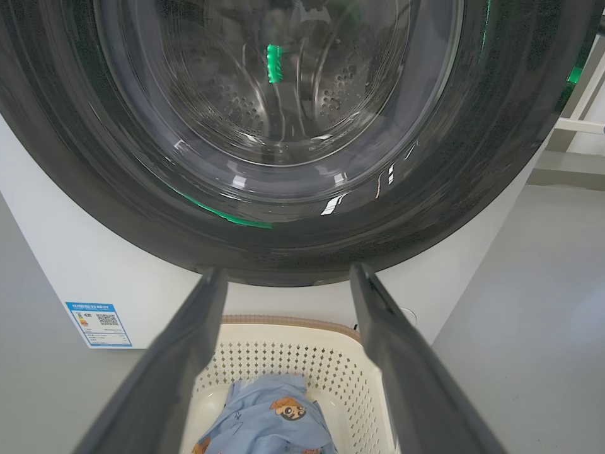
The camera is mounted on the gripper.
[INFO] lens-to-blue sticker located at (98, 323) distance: 43.8cm
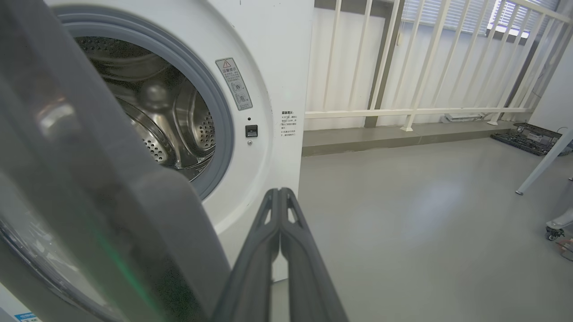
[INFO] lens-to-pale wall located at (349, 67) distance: 131.3cm
